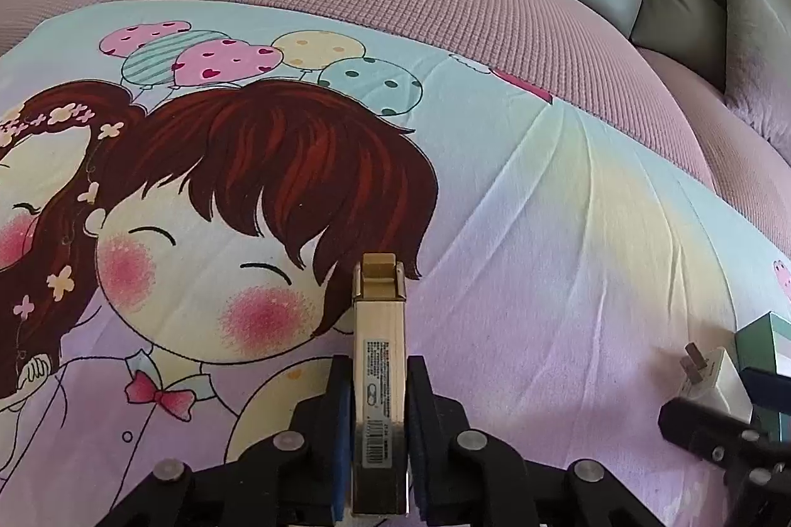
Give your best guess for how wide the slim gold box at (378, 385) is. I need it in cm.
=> I'd say 1.5 centimeters.
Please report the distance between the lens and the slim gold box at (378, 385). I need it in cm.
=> 10.5 centimeters, roughly.
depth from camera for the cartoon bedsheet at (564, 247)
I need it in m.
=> Estimated at 0.161 meters.
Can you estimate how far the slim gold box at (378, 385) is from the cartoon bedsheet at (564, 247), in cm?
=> My estimate is 11.1 centimeters.
